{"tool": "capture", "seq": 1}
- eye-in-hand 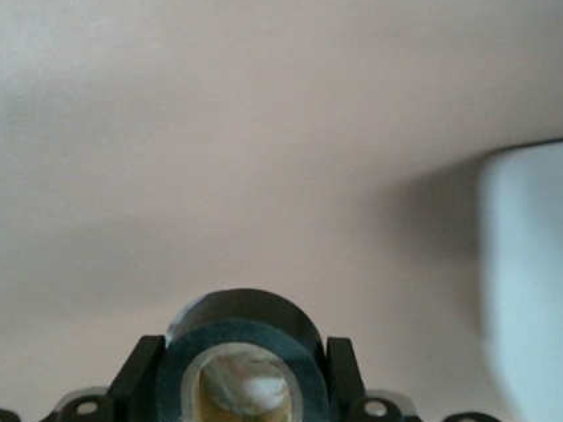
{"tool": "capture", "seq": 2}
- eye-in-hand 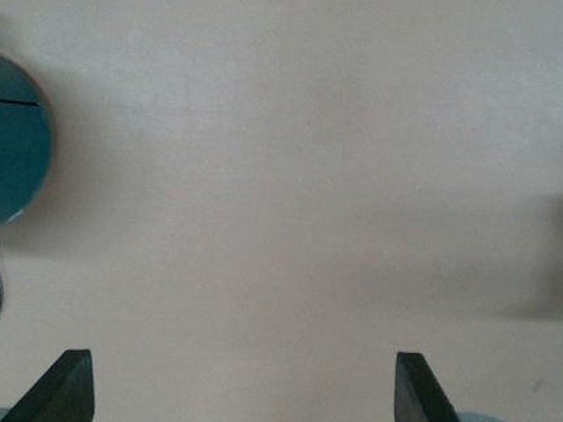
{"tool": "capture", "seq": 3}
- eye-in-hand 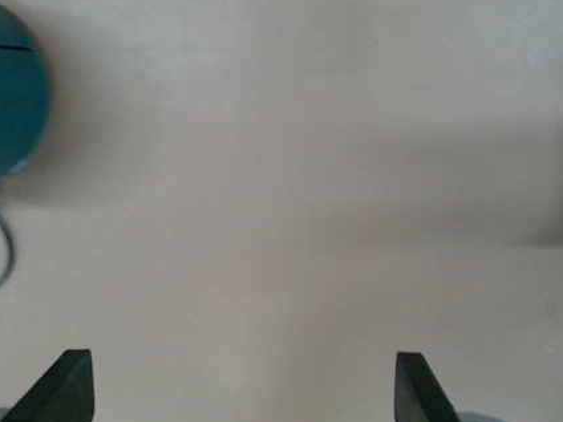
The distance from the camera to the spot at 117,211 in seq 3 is sixty-six centimetres.
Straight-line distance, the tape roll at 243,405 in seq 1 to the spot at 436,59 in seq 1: eighteen centimetres.
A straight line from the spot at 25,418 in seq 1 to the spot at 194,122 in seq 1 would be twenty-three centimetres long.
